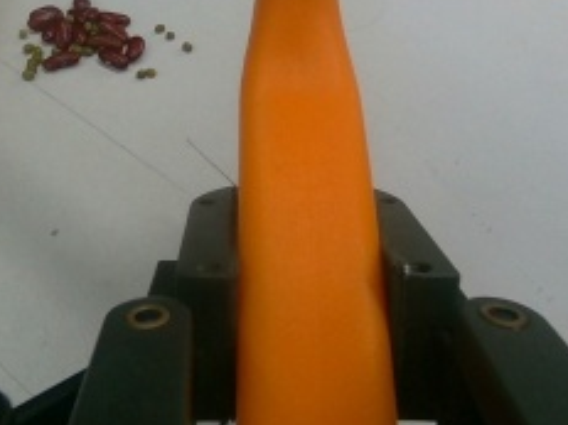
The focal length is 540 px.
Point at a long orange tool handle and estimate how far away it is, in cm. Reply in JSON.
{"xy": [315, 379], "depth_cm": 7.4}
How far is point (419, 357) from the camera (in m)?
0.078
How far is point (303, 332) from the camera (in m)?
0.078
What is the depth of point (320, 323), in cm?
7.9
